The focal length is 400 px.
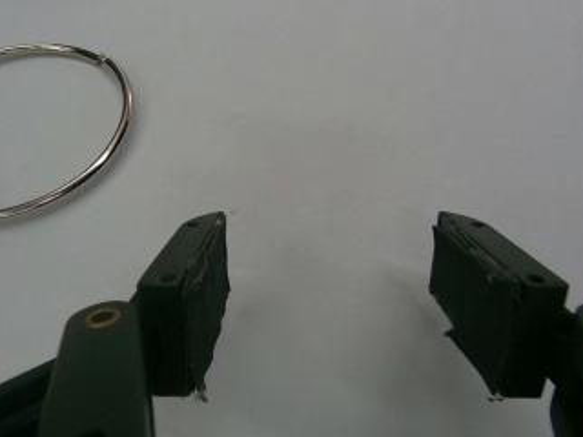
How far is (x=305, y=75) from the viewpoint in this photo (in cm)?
16.2

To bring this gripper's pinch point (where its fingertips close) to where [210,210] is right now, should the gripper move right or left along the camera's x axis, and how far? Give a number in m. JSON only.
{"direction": "left", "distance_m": 0.037}

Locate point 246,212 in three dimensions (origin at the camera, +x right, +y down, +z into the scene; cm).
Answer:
(-1.5, -0.2, 13.1)

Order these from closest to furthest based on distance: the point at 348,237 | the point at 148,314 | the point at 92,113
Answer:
1. the point at 148,314
2. the point at 348,237
3. the point at 92,113

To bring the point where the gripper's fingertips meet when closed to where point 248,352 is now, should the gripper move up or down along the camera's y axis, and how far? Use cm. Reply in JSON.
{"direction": "down", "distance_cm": 3.0}

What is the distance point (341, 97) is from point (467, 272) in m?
0.098

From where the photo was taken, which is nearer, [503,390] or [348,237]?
[503,390]

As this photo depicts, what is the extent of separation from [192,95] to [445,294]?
0.121 meters

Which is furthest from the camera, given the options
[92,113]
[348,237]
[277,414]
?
[92,113]

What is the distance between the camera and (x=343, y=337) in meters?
0.111

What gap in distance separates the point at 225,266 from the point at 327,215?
4.8 cm

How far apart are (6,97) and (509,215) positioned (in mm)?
194

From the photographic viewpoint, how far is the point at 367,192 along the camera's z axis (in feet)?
0.442

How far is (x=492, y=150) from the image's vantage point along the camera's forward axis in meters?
0.143

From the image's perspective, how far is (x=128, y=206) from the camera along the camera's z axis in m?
0.133

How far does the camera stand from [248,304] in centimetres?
11.6

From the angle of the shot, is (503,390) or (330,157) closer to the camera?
(503,390)

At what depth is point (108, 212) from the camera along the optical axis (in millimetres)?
132

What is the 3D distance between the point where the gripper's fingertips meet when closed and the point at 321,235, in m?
0.015

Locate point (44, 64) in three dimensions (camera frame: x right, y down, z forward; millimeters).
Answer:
(-104, -65, 167)

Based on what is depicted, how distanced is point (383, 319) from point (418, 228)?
0.033 m

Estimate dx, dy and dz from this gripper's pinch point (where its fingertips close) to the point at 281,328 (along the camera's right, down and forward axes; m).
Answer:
(-0.013, 0.025, 0.000)

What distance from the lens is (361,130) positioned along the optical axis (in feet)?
0.486

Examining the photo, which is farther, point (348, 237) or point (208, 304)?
point (348, 237)

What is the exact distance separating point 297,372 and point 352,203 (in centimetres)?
5.7

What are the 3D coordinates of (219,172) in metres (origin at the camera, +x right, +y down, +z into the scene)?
(-0.025, -0.016, 0.139)

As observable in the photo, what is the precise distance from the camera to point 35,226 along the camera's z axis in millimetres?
129
